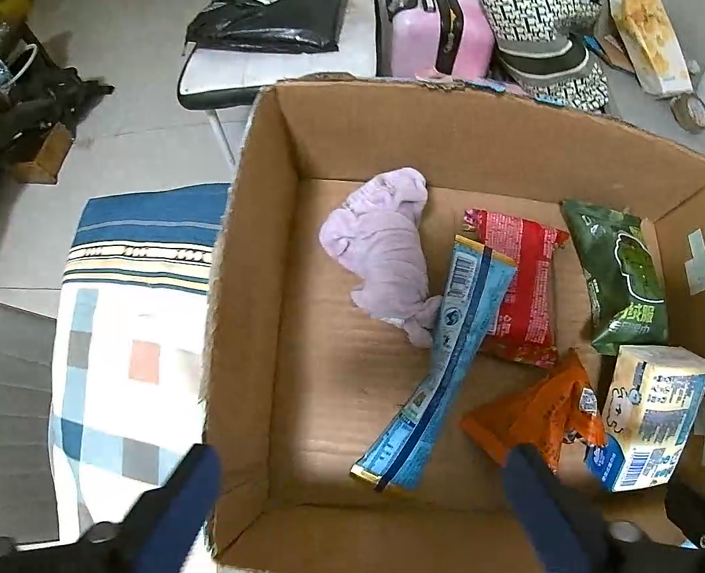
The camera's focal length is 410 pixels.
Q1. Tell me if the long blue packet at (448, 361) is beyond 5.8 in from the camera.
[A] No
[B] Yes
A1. B

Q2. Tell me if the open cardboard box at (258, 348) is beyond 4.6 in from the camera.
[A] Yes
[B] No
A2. A

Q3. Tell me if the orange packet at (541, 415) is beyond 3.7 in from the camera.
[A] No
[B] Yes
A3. B

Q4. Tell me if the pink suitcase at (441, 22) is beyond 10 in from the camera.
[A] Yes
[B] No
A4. A

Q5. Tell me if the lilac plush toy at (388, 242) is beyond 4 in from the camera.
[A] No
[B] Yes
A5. B

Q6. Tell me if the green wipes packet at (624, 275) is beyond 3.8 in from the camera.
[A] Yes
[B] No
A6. A

